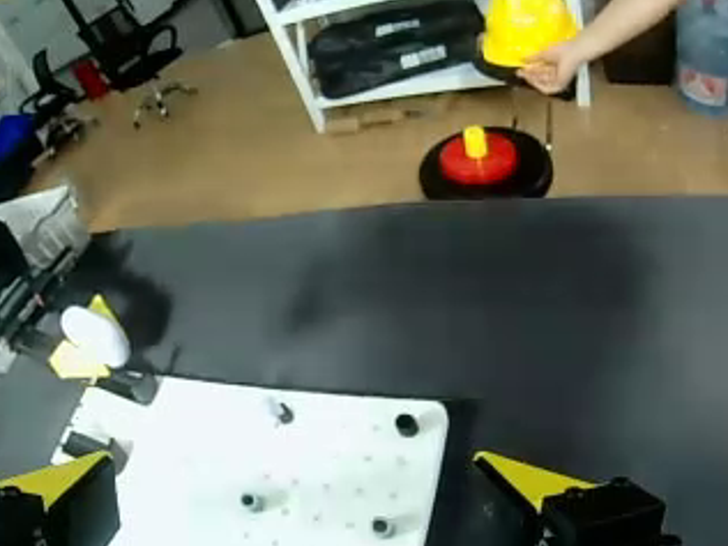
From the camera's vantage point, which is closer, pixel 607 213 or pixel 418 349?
pixel 418 349

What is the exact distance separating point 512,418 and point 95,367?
283mm

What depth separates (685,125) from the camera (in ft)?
4.783

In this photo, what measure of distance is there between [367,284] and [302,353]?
73mm

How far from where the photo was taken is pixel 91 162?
9.477 ft

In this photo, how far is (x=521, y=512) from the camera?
0.079 m

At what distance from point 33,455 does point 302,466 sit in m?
0.269

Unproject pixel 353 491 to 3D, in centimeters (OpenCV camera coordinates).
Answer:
(-0.4, 12.2, 25.4)

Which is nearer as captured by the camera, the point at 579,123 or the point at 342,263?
the point at 342,263

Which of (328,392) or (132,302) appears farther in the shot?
(132,302)

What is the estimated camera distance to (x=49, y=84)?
3.051 m

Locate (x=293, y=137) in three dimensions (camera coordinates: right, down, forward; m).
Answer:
(-0.311, -0.622, 2.151)

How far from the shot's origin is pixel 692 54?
4.514 ft

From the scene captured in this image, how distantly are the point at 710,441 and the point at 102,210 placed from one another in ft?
8.724

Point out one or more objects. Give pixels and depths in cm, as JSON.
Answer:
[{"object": "board", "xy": [266, 540], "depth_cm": 24.4}]

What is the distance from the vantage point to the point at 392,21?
1.852 metres

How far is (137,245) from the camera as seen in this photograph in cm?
51.3

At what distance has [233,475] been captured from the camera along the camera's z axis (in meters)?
0.279
